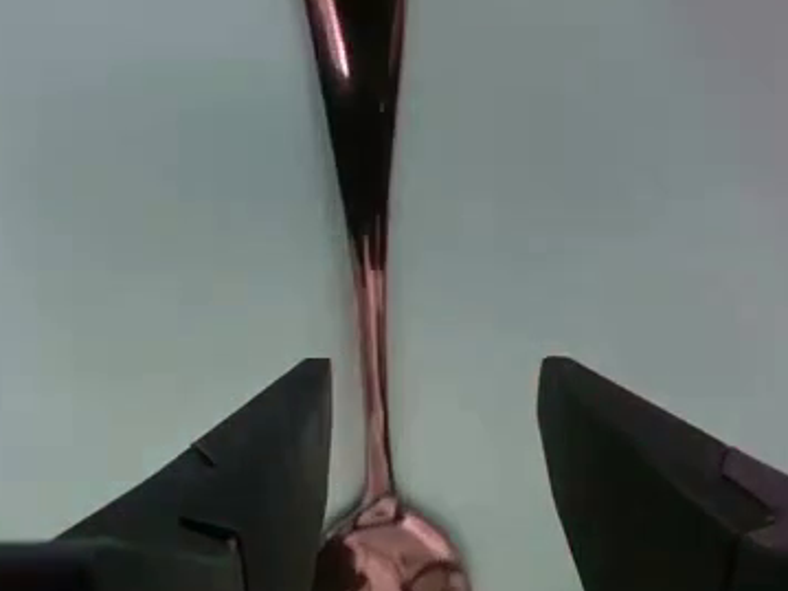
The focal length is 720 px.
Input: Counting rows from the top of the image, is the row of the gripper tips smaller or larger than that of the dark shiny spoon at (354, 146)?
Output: larger
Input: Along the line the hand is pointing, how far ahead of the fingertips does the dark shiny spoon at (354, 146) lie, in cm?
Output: about 2.6 centimeters
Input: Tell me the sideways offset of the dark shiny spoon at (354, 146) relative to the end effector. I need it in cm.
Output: left by 1.6 centimeters
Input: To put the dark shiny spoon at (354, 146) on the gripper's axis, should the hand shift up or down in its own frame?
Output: up
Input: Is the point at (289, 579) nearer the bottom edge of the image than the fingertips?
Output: yes
